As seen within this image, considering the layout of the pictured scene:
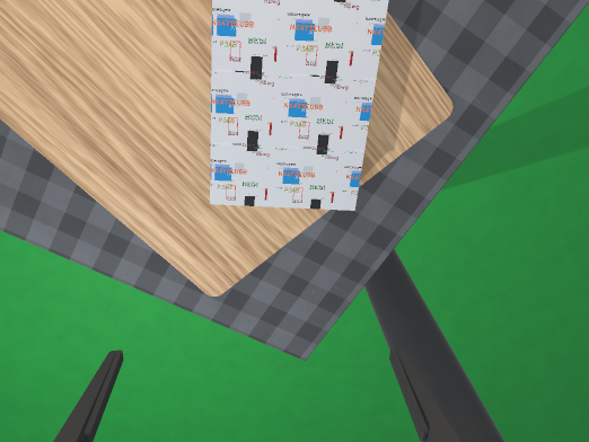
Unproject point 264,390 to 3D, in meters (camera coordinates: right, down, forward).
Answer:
(-0.108, 0.587, 1.545)

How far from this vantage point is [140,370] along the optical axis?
1.46m

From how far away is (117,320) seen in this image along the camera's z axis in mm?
1363

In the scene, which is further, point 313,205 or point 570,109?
point 570,109

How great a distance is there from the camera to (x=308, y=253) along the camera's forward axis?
42.5 centimetres

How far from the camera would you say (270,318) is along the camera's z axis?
0.46 meters

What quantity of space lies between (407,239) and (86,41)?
1.12 m

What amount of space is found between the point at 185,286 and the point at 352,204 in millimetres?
185

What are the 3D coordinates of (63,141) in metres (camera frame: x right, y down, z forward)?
(-0.195, -0.067, 0.355)

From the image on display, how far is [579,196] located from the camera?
1.30 metres

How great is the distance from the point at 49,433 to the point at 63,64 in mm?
1681

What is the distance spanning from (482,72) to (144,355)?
137.3cm

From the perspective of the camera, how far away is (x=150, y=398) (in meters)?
1.52

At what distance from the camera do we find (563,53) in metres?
1.11

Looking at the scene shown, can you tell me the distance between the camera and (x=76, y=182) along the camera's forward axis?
1.219 feet
